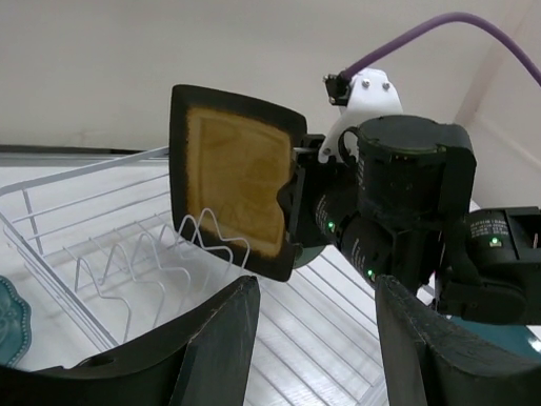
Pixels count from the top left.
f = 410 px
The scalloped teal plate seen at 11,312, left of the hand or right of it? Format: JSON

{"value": "left"}

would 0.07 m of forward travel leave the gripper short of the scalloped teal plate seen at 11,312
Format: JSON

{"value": true}

